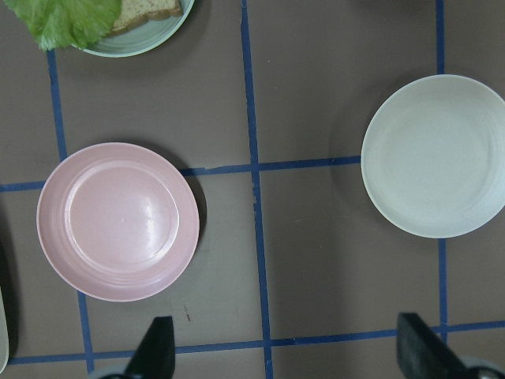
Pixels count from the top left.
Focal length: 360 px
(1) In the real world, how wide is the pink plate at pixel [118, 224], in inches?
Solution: 8.1 inches
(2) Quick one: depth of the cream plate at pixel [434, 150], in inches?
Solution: 18.6 inches
